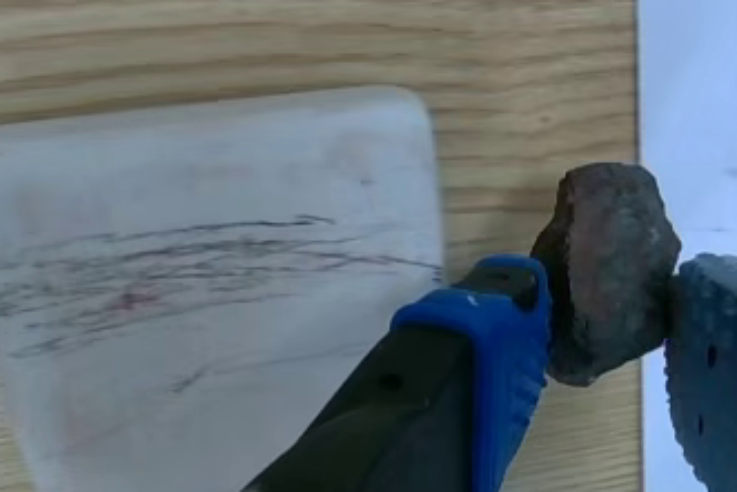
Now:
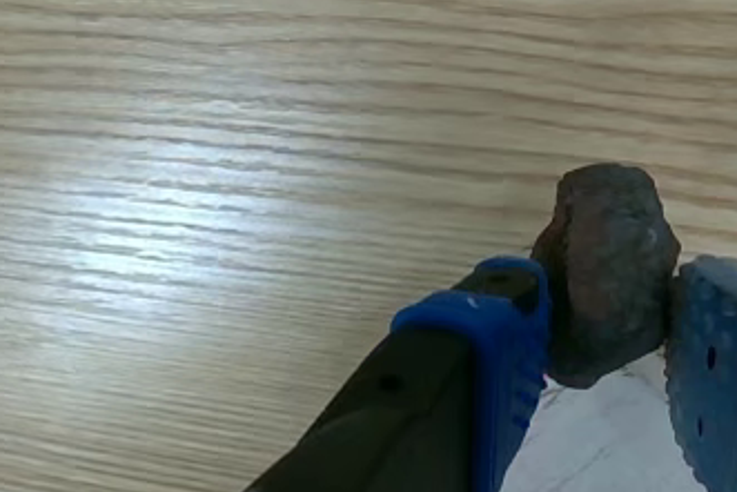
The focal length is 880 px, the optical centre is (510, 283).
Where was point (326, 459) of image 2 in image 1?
on the gripper
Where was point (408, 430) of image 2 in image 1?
on the gripper
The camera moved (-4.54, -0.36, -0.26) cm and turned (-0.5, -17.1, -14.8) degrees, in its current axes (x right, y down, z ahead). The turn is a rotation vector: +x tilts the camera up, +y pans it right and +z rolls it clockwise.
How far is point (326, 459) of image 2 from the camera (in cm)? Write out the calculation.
Match in image 1: it moves with the camera, so can't triangulate
Depth ≈ 9.1 cm
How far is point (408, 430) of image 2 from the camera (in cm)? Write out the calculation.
Match in image 1: it moves with the camera, so can't triangulate
Depth ≈ 9.8 cm
